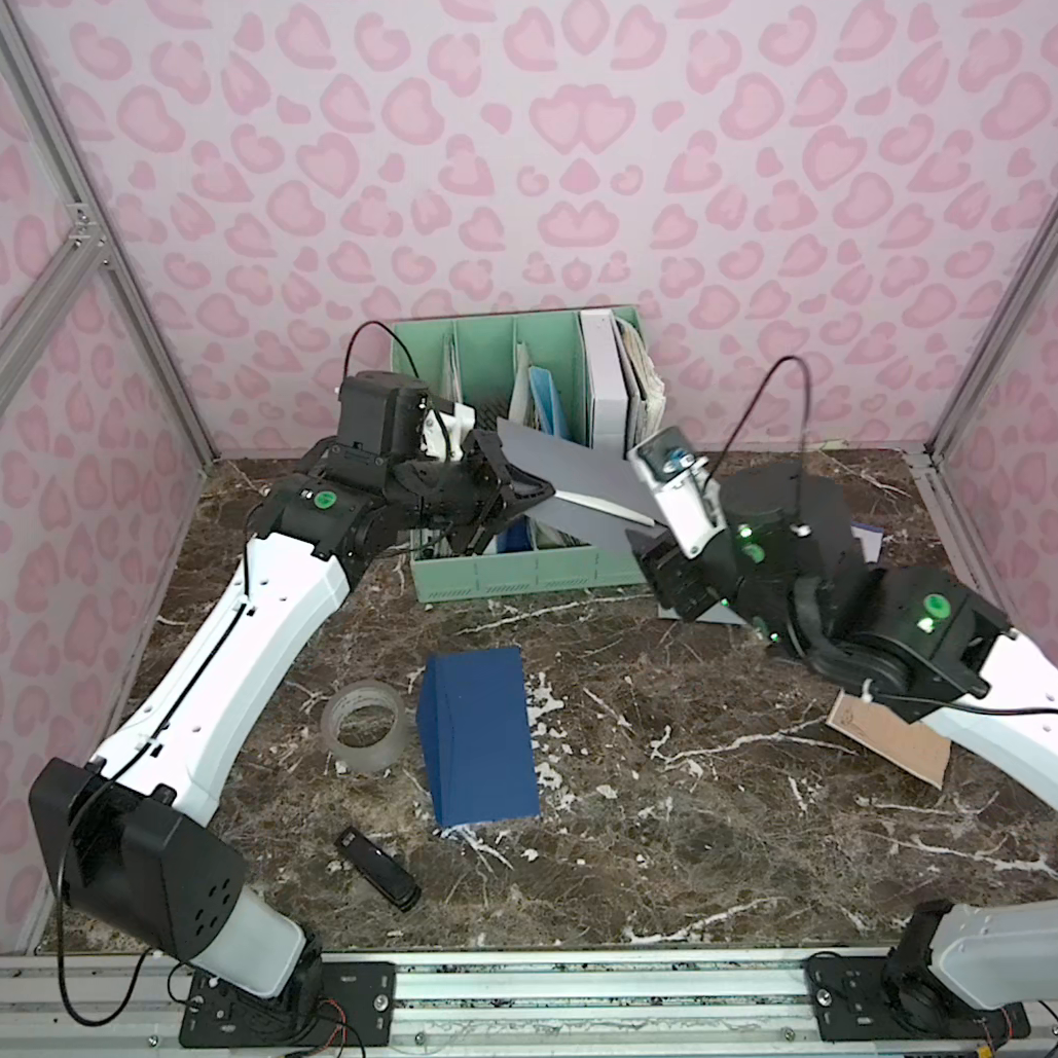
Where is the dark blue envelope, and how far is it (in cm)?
(479, 751), 92.0 cm
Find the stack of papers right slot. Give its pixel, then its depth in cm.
(644, 380), 94.6 cm
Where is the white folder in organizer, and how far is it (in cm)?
(606, 375), 95.0 cm
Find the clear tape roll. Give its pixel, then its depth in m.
(361, 692), 0.932 m
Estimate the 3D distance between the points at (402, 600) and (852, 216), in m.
0.775
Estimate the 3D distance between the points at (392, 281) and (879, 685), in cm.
83.6
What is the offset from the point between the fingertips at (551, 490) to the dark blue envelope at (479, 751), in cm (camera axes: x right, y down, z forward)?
-8.2, 30.5, 18.2
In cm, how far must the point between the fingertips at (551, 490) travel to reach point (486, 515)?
9.1
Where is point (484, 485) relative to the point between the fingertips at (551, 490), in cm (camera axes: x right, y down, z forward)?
-5.9, -0.2, -8.4
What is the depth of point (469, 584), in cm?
102.9
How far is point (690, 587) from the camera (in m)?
0.575
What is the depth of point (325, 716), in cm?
90.5
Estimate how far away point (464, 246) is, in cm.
101.1
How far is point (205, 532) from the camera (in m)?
1.147
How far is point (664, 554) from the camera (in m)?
0.576
